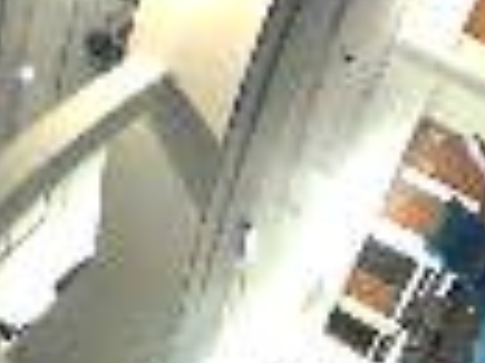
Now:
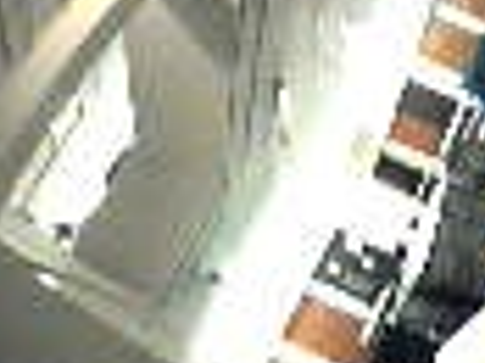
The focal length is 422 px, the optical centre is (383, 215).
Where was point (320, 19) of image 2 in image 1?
[294, 169]
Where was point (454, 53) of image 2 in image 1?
[415, 214]
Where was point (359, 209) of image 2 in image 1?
[308, 362]
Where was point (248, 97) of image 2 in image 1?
[214, 235]
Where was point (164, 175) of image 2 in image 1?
[118, 302]
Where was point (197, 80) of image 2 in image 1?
[168, 211]
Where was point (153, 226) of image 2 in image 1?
[98, 350]
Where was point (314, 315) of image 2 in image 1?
out of view
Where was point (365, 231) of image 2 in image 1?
out of view
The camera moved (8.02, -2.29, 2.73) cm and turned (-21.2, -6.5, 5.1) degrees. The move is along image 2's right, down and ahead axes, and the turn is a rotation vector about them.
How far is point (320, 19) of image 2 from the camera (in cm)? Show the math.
Same point in image 1: (294, 169)
Lens distortion: too large to triangulate
Estimated depth ≈ 474.7 cm
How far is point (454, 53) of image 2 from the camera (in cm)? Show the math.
Same point in image 1: (415, 214)
Lens distortion: too large to triangulate
Estimated depth ≈ 563.9 cm
